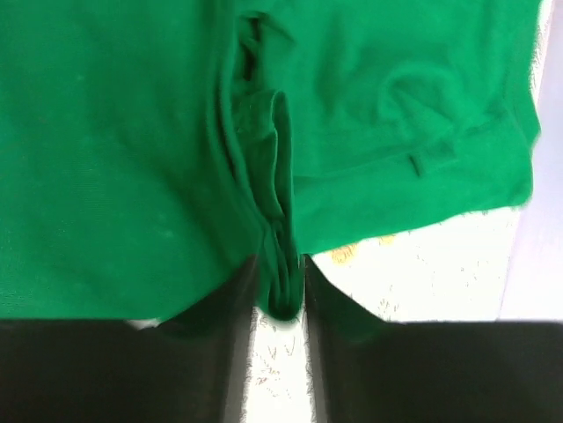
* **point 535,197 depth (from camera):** 12.1 in
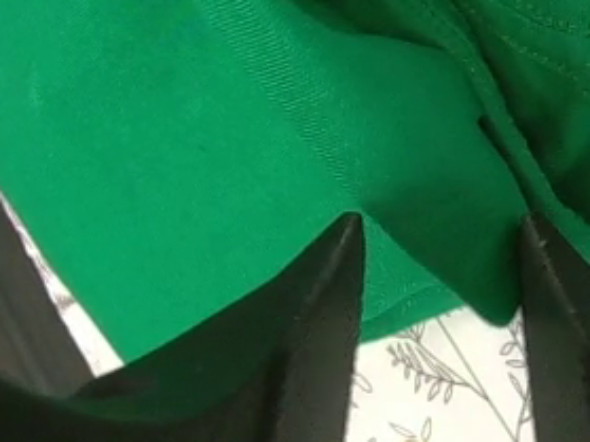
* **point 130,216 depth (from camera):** 8.5 in
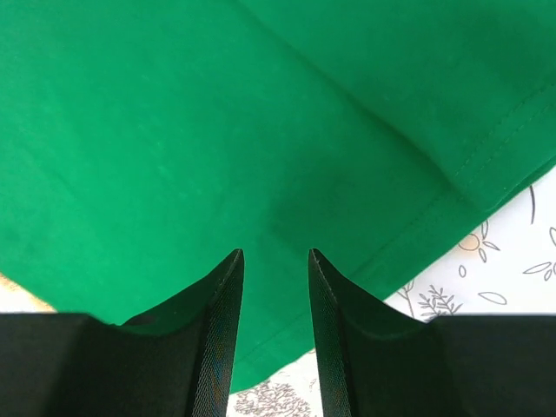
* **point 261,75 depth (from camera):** 5.8 in
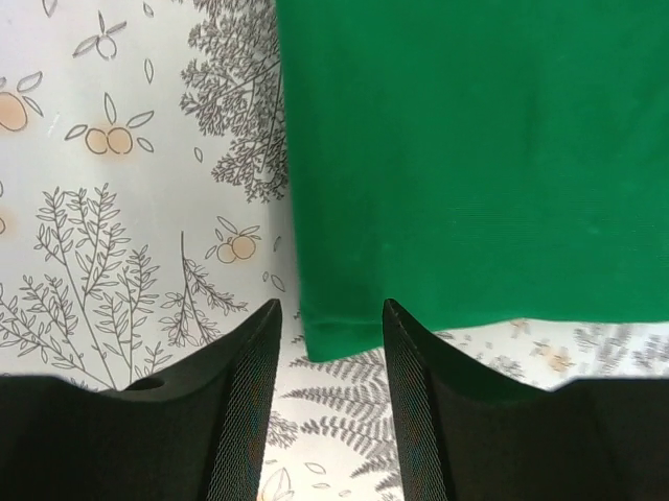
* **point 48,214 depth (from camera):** 6.2 in
